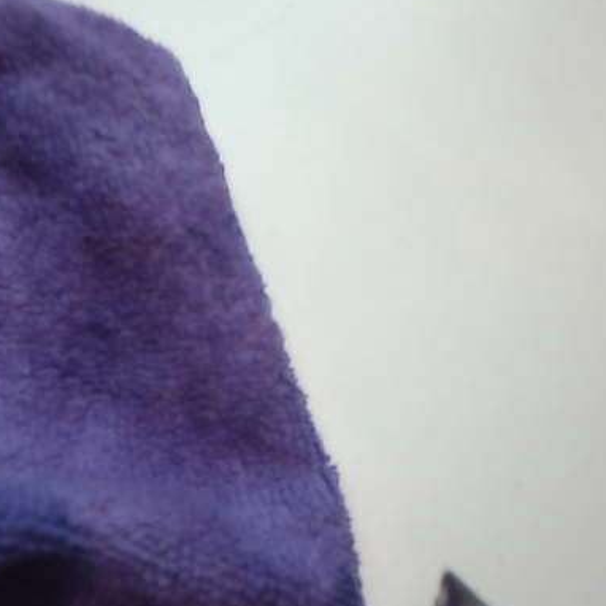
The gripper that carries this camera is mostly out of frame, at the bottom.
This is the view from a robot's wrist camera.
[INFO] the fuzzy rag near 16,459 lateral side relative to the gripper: left
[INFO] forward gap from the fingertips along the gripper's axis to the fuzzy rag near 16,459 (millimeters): 33
